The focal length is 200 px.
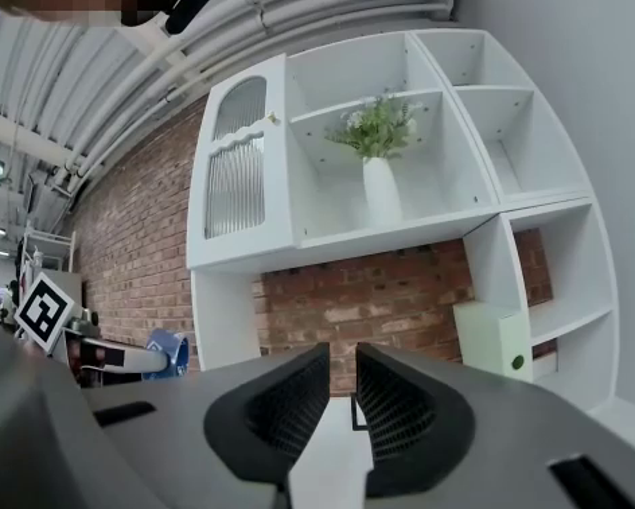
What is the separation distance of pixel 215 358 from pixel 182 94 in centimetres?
176.5

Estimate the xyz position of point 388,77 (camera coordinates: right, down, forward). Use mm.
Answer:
(248, -665, 577)

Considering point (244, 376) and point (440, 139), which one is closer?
point (244, 376)

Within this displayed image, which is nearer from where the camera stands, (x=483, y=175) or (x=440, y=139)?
(x=483, y=175)

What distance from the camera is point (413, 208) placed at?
0.574 metres

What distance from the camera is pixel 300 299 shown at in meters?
0.728

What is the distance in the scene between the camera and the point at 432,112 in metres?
0.418

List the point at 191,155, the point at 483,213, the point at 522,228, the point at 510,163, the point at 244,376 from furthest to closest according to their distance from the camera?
1. the point at 191,155
2. the point at 510,163
3. the point at 522,228
4. the point at 483,213
5. the point at 244,376

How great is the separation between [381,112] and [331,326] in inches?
25.53

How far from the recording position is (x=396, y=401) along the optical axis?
0.236ft

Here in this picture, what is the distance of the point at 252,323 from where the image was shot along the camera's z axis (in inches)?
26.38

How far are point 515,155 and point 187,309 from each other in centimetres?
148.1

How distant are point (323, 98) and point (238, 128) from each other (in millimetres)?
395

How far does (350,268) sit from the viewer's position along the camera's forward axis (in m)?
0.686

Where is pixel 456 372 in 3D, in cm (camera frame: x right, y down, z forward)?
(5.3, 4.7, 6.2)

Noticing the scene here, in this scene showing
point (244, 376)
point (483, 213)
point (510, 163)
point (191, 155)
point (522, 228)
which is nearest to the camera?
point (244, 376)

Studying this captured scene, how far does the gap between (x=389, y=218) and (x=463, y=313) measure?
30.3cm

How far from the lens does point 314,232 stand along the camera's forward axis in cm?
52.0

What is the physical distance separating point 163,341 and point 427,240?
586 millimetres

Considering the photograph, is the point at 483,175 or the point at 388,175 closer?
the point at 483,175

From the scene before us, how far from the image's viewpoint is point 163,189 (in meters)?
1.118

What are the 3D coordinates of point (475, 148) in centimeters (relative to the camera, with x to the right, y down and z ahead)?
(32.7, -22.3, 31.8)

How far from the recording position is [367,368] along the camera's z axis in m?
0.096
